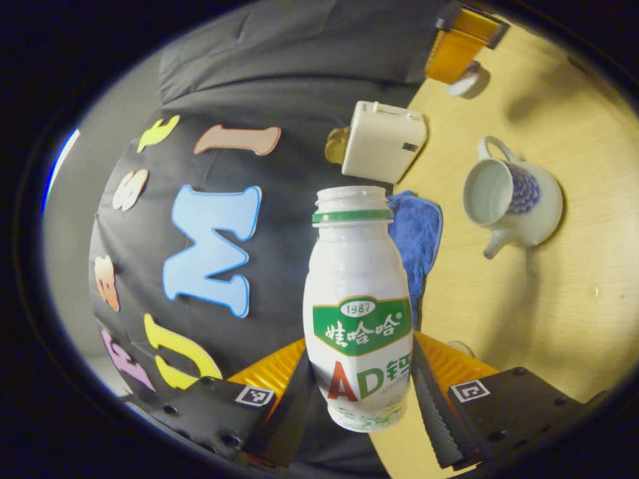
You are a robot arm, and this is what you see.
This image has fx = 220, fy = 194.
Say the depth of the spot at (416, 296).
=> About 31.5cm.
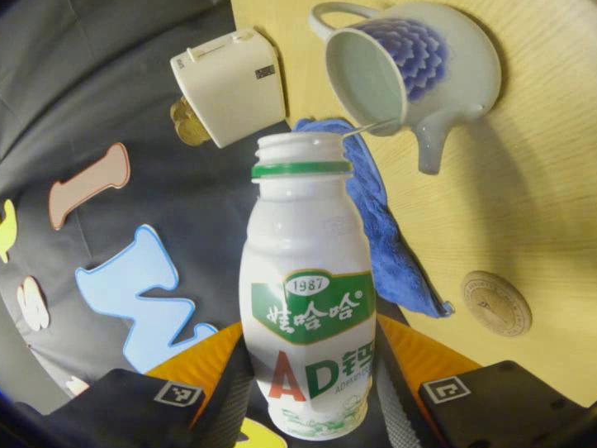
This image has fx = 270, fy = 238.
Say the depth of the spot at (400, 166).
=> About 25.5cm.
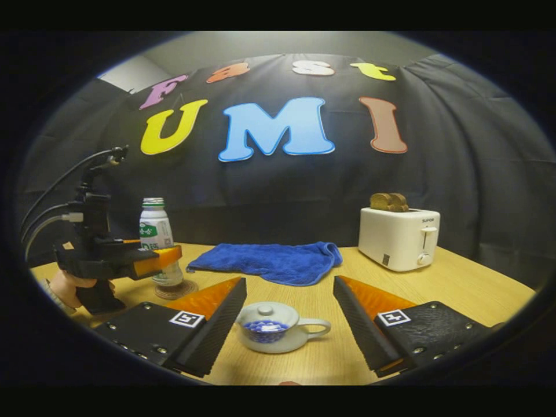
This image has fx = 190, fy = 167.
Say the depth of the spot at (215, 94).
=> About 62.0cm.
